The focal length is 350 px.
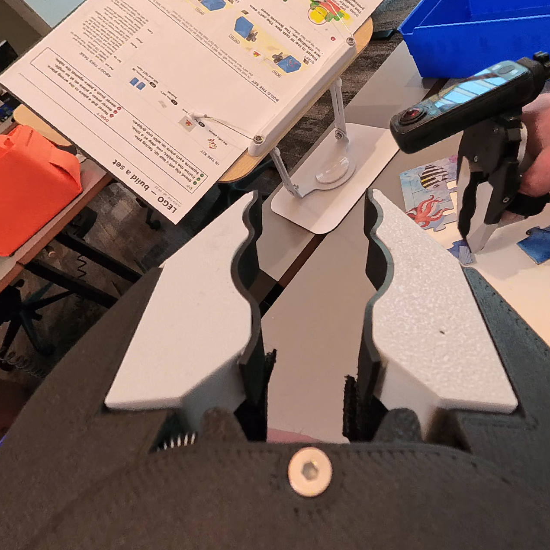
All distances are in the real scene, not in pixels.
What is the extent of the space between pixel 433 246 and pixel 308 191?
0.508 meters

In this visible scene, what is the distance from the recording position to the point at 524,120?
0.866 feet

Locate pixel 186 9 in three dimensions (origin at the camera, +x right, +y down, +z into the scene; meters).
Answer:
(-0.114, -0.356, 0.434)

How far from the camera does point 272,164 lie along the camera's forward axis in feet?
6.486

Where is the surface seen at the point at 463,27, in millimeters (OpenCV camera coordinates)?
(273, -358, 429)

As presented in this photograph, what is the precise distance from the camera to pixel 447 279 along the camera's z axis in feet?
0.278

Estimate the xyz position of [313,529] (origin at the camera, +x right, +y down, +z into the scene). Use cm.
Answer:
(0.6, 3.1, 4.8)

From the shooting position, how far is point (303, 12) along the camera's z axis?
1.435 feet

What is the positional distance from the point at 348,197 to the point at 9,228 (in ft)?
4.790

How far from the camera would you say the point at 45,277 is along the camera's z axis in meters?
1.867

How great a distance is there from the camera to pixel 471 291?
0.266ft

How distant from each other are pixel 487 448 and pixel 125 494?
5.4cm

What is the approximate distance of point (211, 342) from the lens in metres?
0.077

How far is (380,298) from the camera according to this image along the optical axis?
82mm

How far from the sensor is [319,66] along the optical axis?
1.434ft
